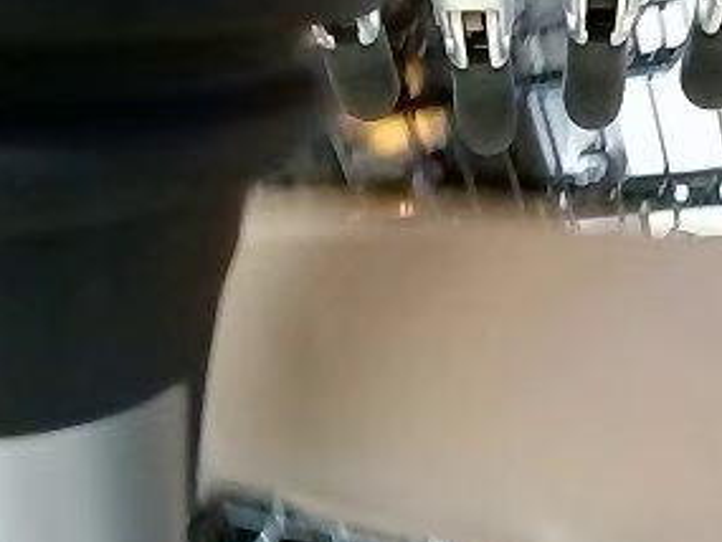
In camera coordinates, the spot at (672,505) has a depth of 0.090 m.
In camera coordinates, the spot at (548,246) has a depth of 0.098 m.
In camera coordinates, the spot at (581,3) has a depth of 0.157 m.
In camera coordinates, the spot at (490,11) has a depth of 0.149 m.
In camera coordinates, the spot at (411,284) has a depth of 0.105 m.
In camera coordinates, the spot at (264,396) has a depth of 0.113 m.
